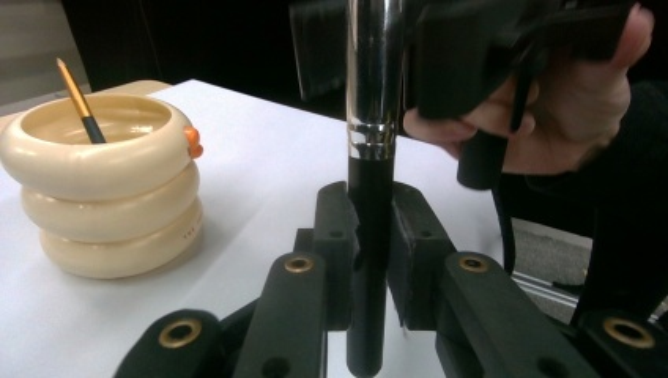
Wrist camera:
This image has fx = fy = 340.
> Can you see the silver ferrule? Yes or no?
Yes
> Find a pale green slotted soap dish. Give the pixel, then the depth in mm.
I'd need a view that shows the pale green slotted soap dish, and this one doesn't.
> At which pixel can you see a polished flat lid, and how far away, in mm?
I don't see any polished flat lid in this image.
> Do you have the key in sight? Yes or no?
No
